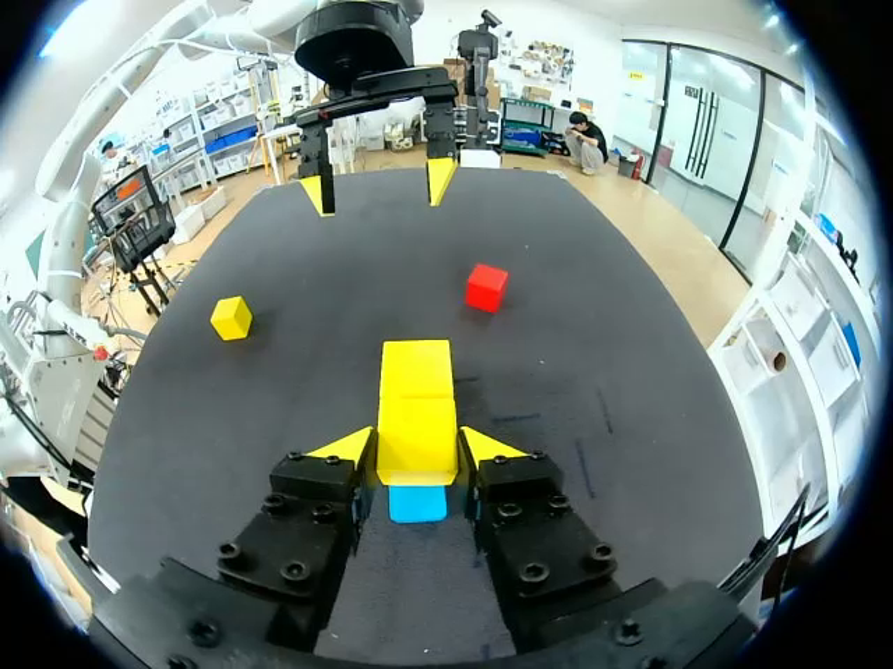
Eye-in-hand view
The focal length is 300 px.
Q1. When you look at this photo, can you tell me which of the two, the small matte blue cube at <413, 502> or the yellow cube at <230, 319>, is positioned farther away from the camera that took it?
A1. The yellow cube

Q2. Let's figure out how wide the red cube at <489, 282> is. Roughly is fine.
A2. 0.03 metres

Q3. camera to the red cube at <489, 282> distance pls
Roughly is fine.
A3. 0.26 metres

